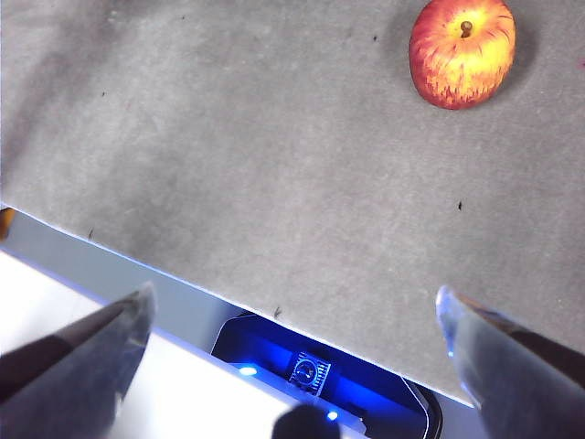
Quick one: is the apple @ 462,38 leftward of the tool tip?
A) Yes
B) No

B

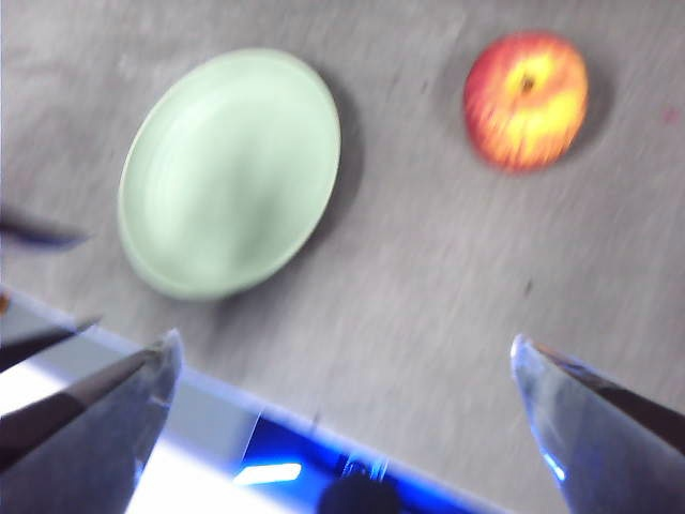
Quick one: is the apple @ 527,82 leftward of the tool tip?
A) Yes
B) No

B

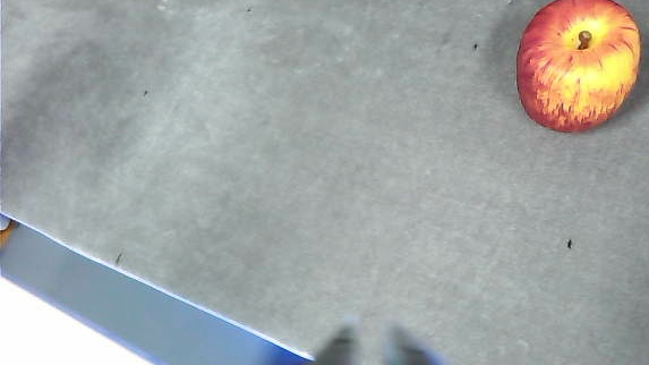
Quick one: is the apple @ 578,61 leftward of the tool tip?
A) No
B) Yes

A

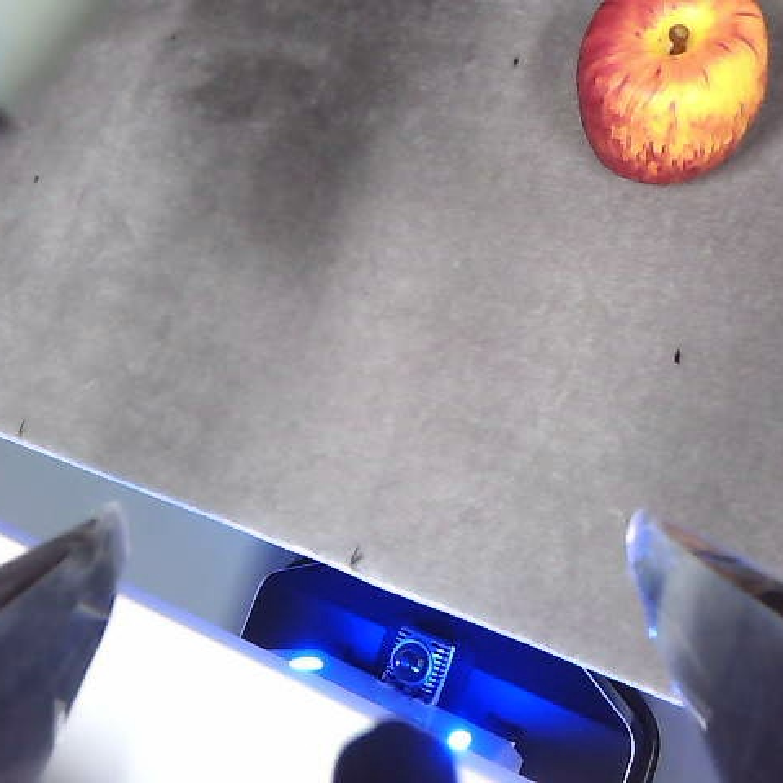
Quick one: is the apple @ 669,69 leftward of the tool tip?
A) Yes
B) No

B

